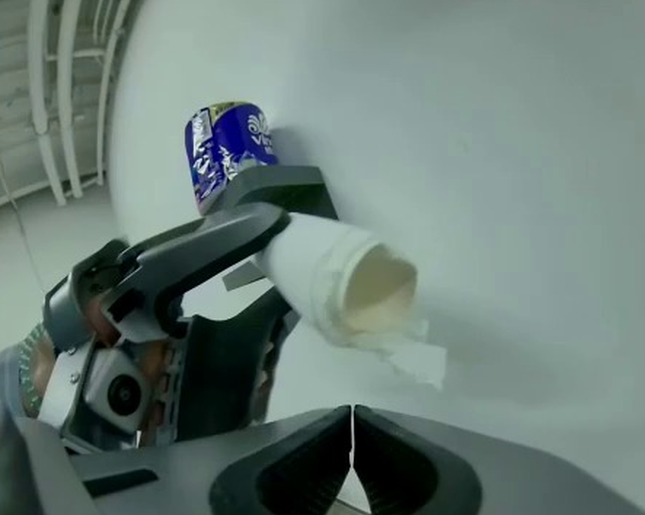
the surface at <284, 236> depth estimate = 4.5 in
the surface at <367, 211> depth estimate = 8.6 in
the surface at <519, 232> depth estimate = 5.2 in
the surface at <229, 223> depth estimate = 4.4 in
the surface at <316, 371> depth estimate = 13.4 in
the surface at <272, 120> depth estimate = 10.7 in
